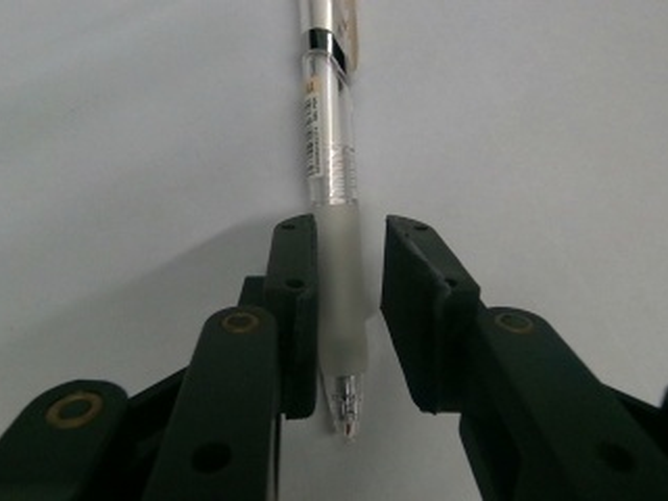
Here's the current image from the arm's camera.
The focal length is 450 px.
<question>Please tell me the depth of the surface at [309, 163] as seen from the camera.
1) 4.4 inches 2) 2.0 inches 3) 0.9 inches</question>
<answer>1</answer>
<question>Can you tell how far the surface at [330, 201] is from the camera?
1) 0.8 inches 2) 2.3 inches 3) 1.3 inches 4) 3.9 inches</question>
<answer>4</answer>
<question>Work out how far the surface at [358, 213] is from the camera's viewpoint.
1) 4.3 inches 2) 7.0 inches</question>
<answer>1</answer>
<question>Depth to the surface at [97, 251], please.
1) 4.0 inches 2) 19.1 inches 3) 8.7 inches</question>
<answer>1</answer>
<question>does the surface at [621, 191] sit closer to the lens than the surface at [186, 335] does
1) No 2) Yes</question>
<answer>1</answer>
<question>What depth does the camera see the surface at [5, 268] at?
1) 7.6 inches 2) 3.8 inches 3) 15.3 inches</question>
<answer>2</answer>
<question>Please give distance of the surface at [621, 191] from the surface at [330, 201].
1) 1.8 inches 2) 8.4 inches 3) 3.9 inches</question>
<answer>3</answer>
